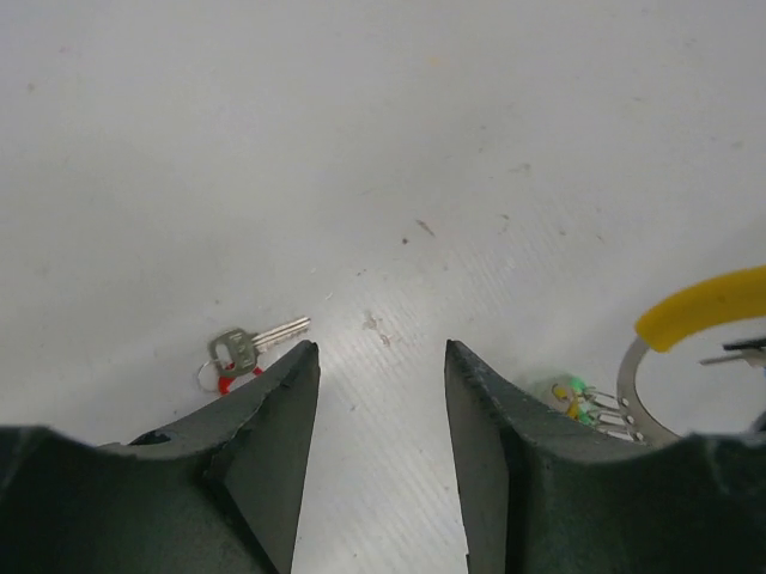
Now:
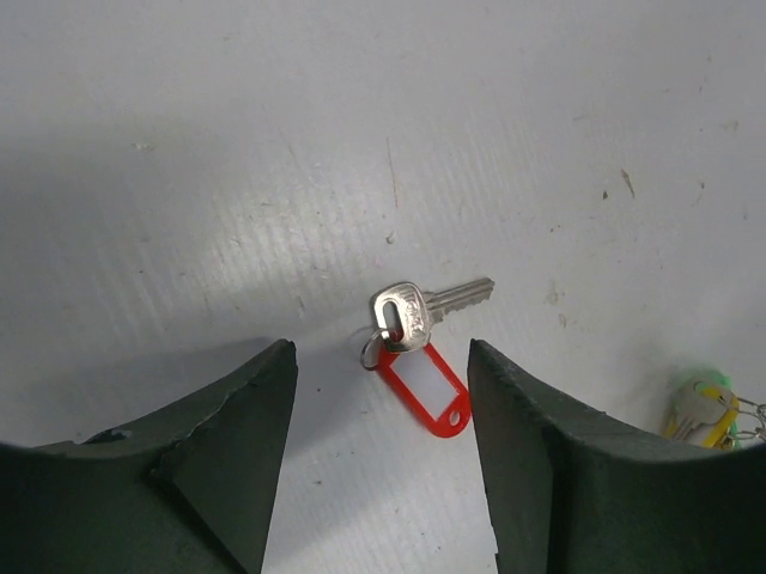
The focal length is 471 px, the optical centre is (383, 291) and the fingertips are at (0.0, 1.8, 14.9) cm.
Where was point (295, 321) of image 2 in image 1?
[151, 365]
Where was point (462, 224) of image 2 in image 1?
[275, 281]
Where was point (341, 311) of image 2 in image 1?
[186, 355]
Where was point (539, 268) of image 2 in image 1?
[352, 303]
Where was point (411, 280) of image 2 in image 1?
[239, 326]
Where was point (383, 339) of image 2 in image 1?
[221, 370]
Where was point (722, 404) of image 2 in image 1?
[567, 401]
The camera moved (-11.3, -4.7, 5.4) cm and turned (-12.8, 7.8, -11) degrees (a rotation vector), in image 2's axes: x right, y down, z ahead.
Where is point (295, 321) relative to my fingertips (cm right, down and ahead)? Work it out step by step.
In image 1: (151, 365)
Lens distortion: small
With the camera's turn undone = (151, 365) rotated by (12.8, -7.8, 11) degrees = (65, 205)
Parallax in x = 65 - 295 = -230 px
Pixels from centre = 65 - 383 = -318 px
Depth = (focal length · move right - pixels from centre · move ahead) / parallax = (471 · (-11.3) - (-318) · 5.4) / (-230) = (-5322.3 - (-1717.2)) / (-230) = -3605.1 / (-230) = 15.7 cm
Right of the camera = (x - centre x) · depth / focal length = (295 - 383) · 15.7 / 471 = -2.9 cm
Down from the camera = (y - centre y) · depth / focal length = (321 - 291) · 15.7 / 471 = 1.0 cm
From the fingertips = (right, down, depth) - fingertips = (-2.9, 1.0, 15.7) - (0.0, 1.8, 14.9) = (-2.9, -0.8, 0.8) cm
Between the fingers? maybe
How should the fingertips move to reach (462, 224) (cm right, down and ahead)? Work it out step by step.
In image 1: (275, 281)
Lens distortion: small
With the camera's turn undone = (275, 281) rotated by (12.8, -7.8, 11) degrees = (215, 142)
Parallax in x = 215 - 462 = -247 px
Pixels from centre = 215 - 383 = -168 px
Depth = (focal length · move right - pixels from centre · move ahead) / parallax = (471 · (-11.3) - (-168) · 5.4) / (-247) = (-5322.3 - (-907.2)) / (-247) = -4415.1 / (-247) = 17.9 cm
Right of the camera = (x - centre x) · depth / focal length = (462 - 383) · 17.9 / 471 = 3.0 cm
Down from the camera = (y - centre y) · depth / focal length = (224 - 291) · 17.9 / 471 = -2.5 cm
From the fingertips = (right, down, depth) - fingertips = (3.0, -2.5, 17.9) - (0.0, 1.8, 14.9) = (3.0, -4.3, 3.0) cm
Between the fingers? no
